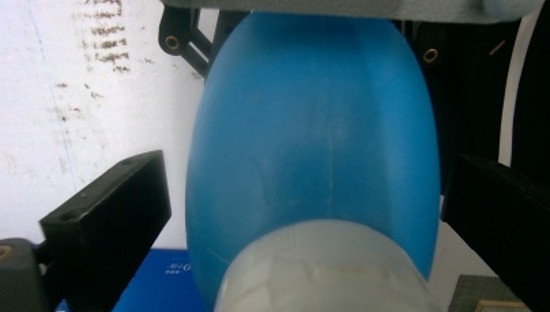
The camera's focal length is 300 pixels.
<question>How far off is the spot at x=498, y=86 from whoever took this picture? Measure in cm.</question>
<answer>Somewhere near 34.3 cm.</answer>
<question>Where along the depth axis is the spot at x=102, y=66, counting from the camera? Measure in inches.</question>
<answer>About 10.4 in.</answer>
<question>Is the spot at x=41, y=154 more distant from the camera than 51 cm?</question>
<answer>No</answer>
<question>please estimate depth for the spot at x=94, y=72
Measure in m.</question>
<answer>Approximately 0.267 m.</answer>
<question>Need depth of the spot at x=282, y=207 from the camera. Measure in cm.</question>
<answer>It's about 7.7 cm away.</answer>
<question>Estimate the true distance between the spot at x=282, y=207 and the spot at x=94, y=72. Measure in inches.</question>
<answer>~10.5 in</answer>
